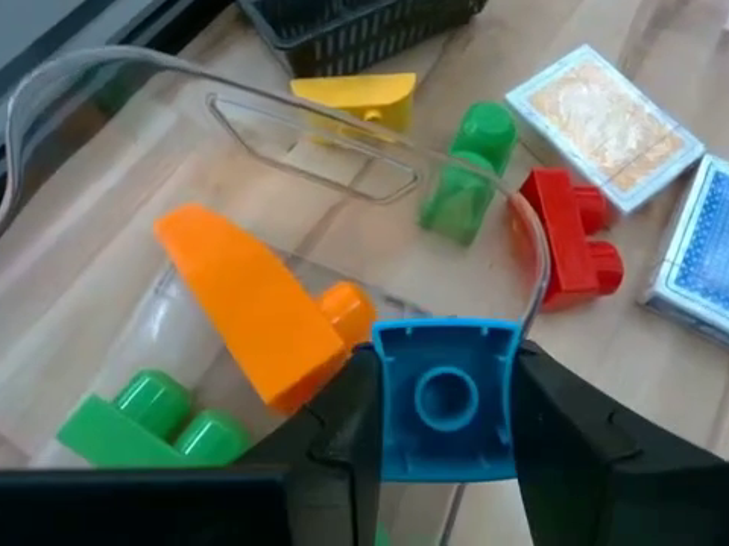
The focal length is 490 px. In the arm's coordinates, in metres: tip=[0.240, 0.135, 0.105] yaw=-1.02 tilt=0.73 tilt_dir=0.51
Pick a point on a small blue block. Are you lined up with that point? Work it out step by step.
Small blue block: pixel (441, 398)
Spot straight below the gripper: (446, 363)
Gap right in the picture ≈ -0.002 m
Gap up in the picture ≈ -0.008 m
Picture right, in the arm's axes = (cos(yaw), sin(yaw)) = (cos(-1.02), sin(-1.02)) = (0.523, -0.852)
Picture up, in the arm's axes = (-sin(yaw), cos(yaw)) = (0.852, 0.523)
Move = gap right × picture right + gap up × picture up = -0.002 × (0.523, -0.852) + (-0.008) × (0.852, 0.523) = (-0.008, -0.002) m
New position = tip + move = (0.240, 0.135) + (-0.008, -0.002) = (0.232, 0.133) m
Length of the move = √((-0.008)² + (-0.002)²) = 0.008 m
Lined up (within 0.02 m)? 0.008 < 0.02, so yes
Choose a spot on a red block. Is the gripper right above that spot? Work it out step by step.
Red block: pixel (565, 235)
Spot straight below the gripper: (446, 363)
Gap right in the picture ≈ 0.066 m
Gap up in the picture ≈ 0.077 m
Picture right, in the arm's axes = (cos(yaw), sin(yaw)) = (cos(-1.02), sin(-1.02)) = (0.523, -0.852)
Picture up, in the arm's axes = (-sin(yaw), cos(yaw)) = (0.852, 0.523)
Move = gap right × picture right + gap up × picture up = 0.066 × (0.523, -0.852) + 0.077 × (0.852, 0.523) = (0.100, -0.016) m
New position = tip + move = (0.240, 0.135) + (0.100, -0.016) = (0.340, 0.119) m
Length of the move = √(0.100² + (-0.016)²) = 0.101 m
Lined up (within 0.02 m)? 0.101 ≥ 0.02, so no
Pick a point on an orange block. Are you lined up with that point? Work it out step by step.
Orange block: pixel (248, 310)
Spot straight below the gripper: (446, 363)
Gap right in the picture ≈ -0.071 m
Gap up in the picture ≈ 0.040 m
Picture right, in the arm's axes = (cos(yaw), sin(yaw)) = (cos(-1.02), sin(-1.02)) = (0.523, -0.852)
Picture up, in the arm's axes = (-sin(yaw), cos(yaw)) = (0.852, 0.523)
Move = gap right × picture right + gap up × picture up = -0.071 × (0.523, -0.852) + 0.040 × (0.852, 0.523) = (-0.003, 0.081) m
New position = tip + move = (0.240, 0.135) + (-0.003, 0.081) = (0.237, 0.216) m
Length of the move = √((-0.003)² + 0.081²) = 0.081 m
Lined up (within 0.02 m)? 0.081 ≥ 0.02, so no
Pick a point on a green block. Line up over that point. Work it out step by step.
Green block: pixel (154, 417)
Spot straight below the gripper: (446, 363)
Gap right in the picture ≈ -0.105 m
Gap up in the picture ≈ -0.003 m
Picture right, in the arm's axes = (cos(yaw), sin(yaw)) = (cos(-1.02), sin(-1.02)) = (0.523, -0.852)
Picture up, in the arm's axes = (-sin(yaw), cos(yaw)) = (0.852, 0.523)
Move = gap right × picture right + gap up × picture up = -0.105 × (0.523, -0.852) + (-0.003) × (0.852, 0.523) = (-0.057, 0.088) m
New position = tip + move = (0.240, 0.135) + (-0.057, 0.088) = (0.183, 0.223) m
Length of the move = √((-0.057)² + 0.088²) = 0.105 m
Already lined up (within 0.02 m)? 0.105 ≥ 0.02, so no
